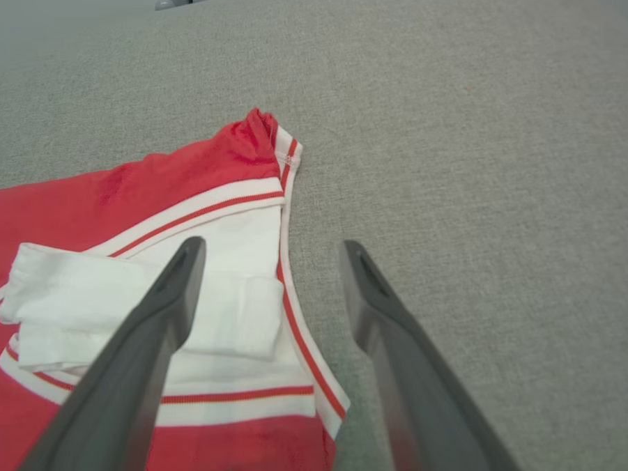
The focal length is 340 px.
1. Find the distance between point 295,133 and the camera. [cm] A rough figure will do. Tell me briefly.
In camera coordinates, point 295,133 has a depth of 22 centimeters.
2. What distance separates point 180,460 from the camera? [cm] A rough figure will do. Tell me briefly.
Along the camera's viewing axis, point 180,460 is 14 centimeters out.
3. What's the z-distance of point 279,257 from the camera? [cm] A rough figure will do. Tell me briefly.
The camera sees point 279,257 at a depth of 18 centimeters.
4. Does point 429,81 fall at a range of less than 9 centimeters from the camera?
No
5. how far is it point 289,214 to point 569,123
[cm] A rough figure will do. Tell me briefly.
The distance separating point 289,214 and point 569,123 is roughly 18 centimeters.
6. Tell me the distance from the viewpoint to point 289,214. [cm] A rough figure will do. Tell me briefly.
Measured from the camera, point 289,214 is 19 centimeters away.
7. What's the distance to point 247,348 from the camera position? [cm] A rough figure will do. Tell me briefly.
Point 247,348 lies at roughly 15 centimeters from the camera.
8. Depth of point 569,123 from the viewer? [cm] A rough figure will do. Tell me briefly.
From the viewpoint of this photo, point 569,123 is 22 centimeters away.
